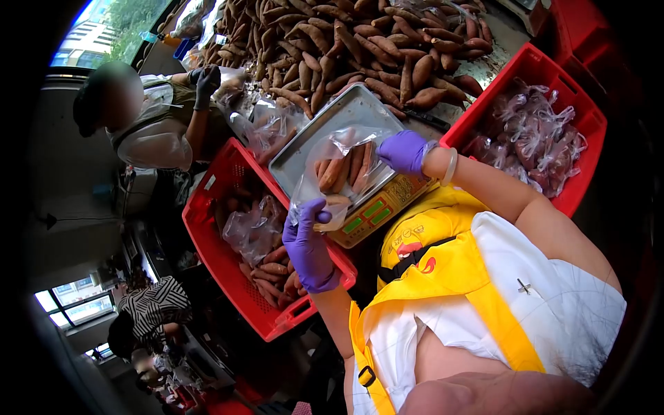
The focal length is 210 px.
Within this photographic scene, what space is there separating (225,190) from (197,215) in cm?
19.5

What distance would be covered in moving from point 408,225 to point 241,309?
0.65 metres

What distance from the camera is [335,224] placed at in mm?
356

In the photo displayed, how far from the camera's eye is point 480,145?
562mm

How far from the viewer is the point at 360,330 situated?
0.23 m

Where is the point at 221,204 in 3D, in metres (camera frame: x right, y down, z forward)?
(-0.477, -0.013, 0.732)

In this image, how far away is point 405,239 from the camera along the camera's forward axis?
0.38 m

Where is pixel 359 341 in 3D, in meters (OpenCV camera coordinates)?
(0.020, 0.164, 0.222)

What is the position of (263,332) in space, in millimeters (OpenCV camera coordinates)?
(-289, 450, 634)

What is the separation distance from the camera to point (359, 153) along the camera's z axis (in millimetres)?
498

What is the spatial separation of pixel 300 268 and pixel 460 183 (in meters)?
0.29

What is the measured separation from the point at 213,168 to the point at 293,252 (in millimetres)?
589

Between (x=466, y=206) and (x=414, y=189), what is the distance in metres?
0.18

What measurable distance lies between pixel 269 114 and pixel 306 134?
0.12 meters

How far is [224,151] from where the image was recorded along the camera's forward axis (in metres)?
0.65

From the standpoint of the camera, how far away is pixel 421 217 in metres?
0.41

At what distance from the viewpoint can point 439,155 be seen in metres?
0.32

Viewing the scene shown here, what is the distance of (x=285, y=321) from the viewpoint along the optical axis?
596mm
